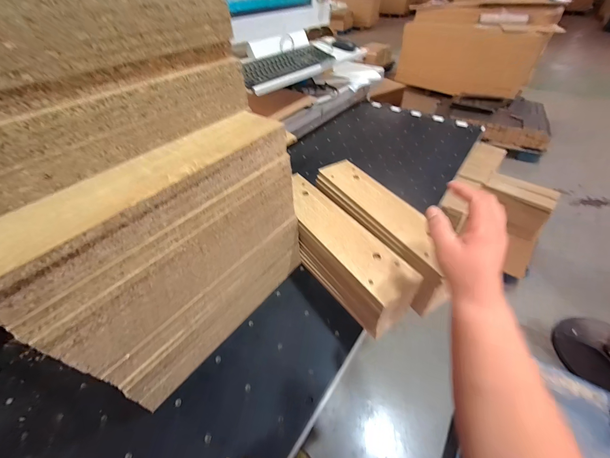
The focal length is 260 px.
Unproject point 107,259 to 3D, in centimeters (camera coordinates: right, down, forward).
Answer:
(-20.6, 3.1, 27.2)

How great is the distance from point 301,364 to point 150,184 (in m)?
0.374

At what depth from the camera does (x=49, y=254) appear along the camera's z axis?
0.226 m

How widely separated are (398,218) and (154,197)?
416 mm

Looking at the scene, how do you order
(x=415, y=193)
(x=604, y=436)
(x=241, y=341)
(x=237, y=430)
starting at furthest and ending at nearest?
(x=604, y=436)
(x=415, y=193)
(x=241, y=341)
(x=237, y=430)

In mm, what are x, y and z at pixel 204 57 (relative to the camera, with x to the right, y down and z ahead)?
(-143, -243, 371)

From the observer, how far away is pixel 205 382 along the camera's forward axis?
1.455ft

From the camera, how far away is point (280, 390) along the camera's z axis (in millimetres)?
430

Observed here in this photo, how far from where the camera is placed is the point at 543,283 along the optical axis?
56.49 inches

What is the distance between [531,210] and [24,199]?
83.05 inches

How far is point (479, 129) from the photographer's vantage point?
108.8 cm

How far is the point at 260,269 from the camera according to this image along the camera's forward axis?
19.82 inches

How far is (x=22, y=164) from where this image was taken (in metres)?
0.257

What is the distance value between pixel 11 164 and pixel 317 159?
31.20 inches

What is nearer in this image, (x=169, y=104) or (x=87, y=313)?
(x=87, y=313)

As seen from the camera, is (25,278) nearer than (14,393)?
Yes

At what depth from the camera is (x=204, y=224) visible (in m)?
0.348

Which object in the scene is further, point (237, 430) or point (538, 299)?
point (538, 299)

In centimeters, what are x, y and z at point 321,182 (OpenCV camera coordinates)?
(3.9, -11.3, 63.0)

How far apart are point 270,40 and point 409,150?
67.7 centimetres

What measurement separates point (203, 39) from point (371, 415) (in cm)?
142.1

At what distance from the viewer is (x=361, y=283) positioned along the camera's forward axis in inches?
16.75

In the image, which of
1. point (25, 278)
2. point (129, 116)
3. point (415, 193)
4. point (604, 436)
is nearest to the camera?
point (25, 278)
